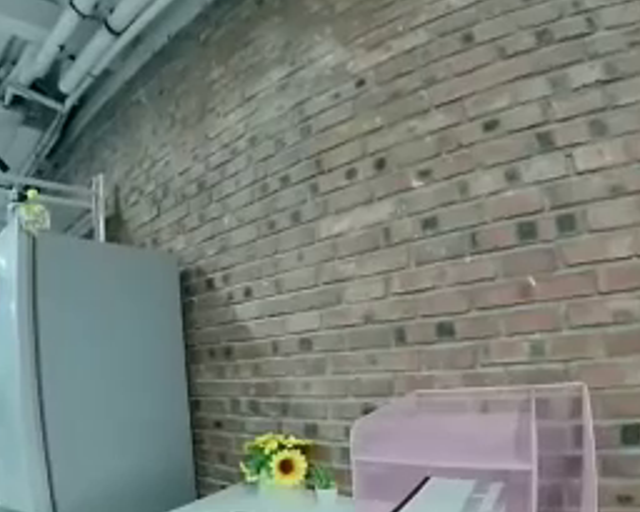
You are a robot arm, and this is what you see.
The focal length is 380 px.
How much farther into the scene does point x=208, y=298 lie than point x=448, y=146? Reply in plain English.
31.3 centimetres more distance.
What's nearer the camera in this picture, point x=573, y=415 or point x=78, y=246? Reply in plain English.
Point x=573, y=415 is closer.
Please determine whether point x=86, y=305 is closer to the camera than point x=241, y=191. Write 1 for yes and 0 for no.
1
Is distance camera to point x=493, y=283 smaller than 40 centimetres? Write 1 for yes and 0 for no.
0
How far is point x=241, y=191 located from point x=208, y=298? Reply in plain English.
approx 35.7 centimetres
